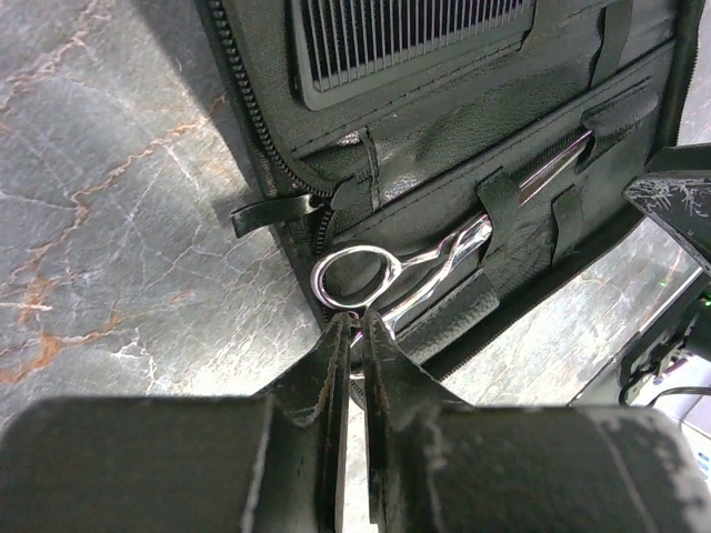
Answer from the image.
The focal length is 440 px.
Q: I want to know how far the point at (162, 168) is from the camera. (in inches)
A: 4 in.
Q: What's the distance to the black fabric zip case at pixel (444, 123) from the camera position? (in inches)
A: 6 in.
Q: Please tell me the depth of the point at (673, 60) as seen from the camera. (in inches)
A: 8 in.
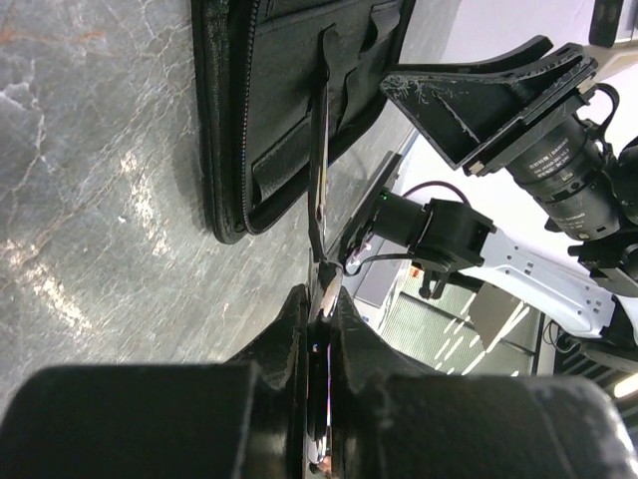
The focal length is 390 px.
Q: I want to know how far the point at (534, 331) is from the camera. (in inches)
A: 192 in.
Q: What's the distance to the point at (520, 270) from the camera position? (in inches)
A: 19 in.
Q: Please tell me the depth of the open case at pixel (224, 150) as seen from the camera. (in inches)
A: 6 in.
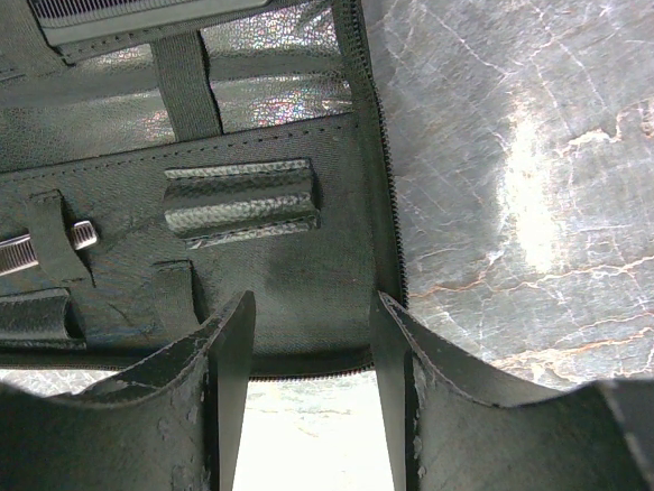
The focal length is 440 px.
Q: I want to know how far the point at (349, 381) is from the camera. (in inches)
A: 7 in.
Q: What's the distance to the point at (406, 276) from the camera position? (in inches)
A: 6 in.
Q: Please tell me the depth of the point at (528, 276) as seen from the camera. (in inches)
A: 6 in.
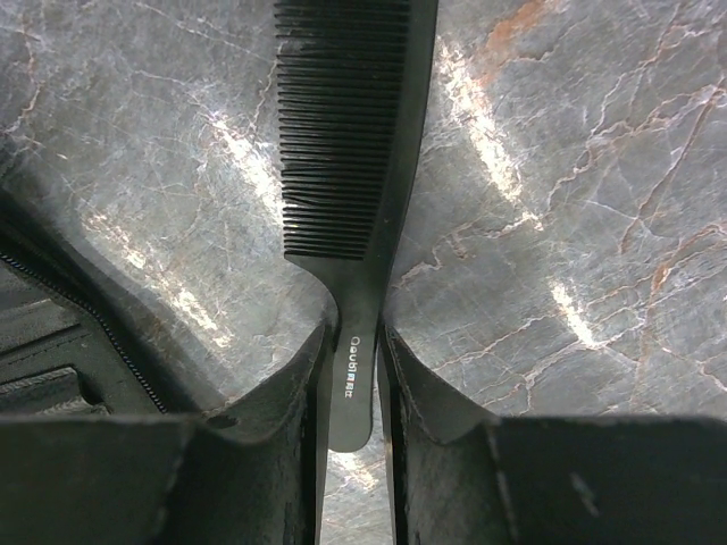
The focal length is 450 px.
Q: I want to know how far the shorter black handled comb at pixel (347, 170) is from the camera. (in inches)
A: 5 in.
Q: What's the distance to the point at (333, 51) from the camera position? (in inches)
A: 4 in.
Q: Please tell me the depth of the point at (625, 135) as seen from the camera. (in inches)
A: 4 in.
